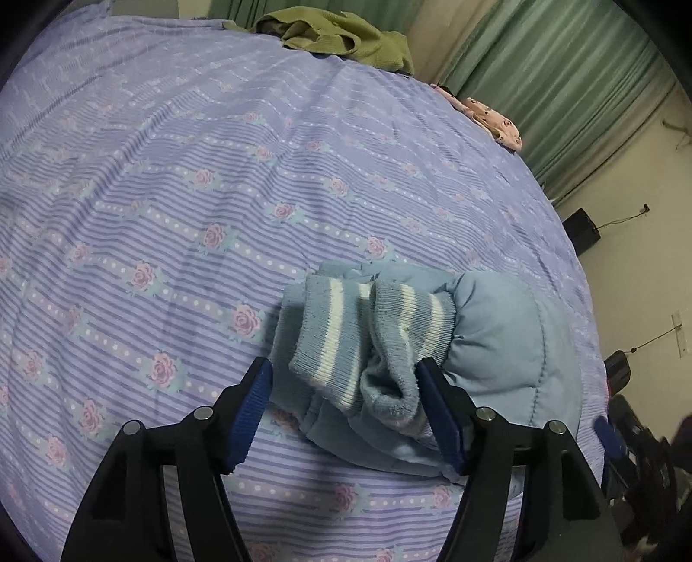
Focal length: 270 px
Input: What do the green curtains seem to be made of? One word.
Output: Fabric
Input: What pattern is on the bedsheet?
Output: Stripes, dots and pink roses
Input: Is the spot at pixel (396,512) set back farther from the camera than the spot at (493,116)? (yes/no)
Output: No
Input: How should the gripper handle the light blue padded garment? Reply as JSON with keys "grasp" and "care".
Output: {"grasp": "pinch a thick fold of the fabric between the fingers", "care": "lift slowly and avoid catching the bedsheet underneath"}
Input: What is the distance between the camera and the spot at pixel (379,339), in centimeters?
Output: Looks like 10.8cm.
